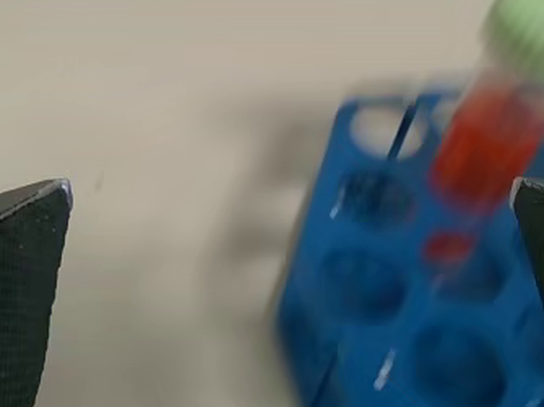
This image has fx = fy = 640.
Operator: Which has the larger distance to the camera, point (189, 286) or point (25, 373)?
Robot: Point (189, 286).
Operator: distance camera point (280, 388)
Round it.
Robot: 23 centimeters.
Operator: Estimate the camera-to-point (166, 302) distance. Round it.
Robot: 24 centimeters.
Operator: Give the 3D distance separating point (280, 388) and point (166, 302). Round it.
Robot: 5 centimeters.
